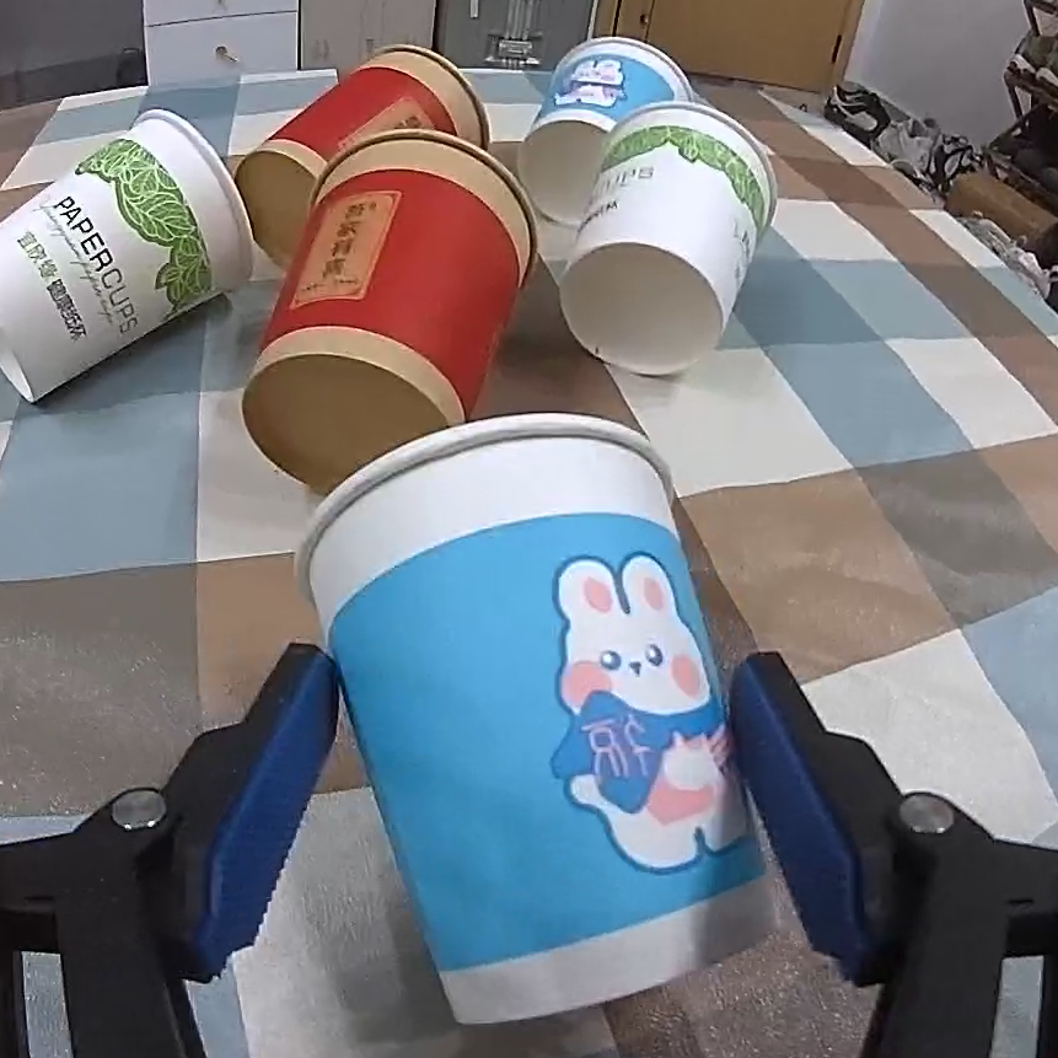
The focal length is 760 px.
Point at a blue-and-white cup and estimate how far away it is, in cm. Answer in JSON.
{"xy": [500, 587], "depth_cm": 10.4}
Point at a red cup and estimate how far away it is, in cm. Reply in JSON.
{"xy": [404, 278], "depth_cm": 18.7}
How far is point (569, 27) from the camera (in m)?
1.604
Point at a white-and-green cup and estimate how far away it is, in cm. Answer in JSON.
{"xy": [145, 227], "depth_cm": 21.2}
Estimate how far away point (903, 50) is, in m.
2.235
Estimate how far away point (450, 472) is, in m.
0.111
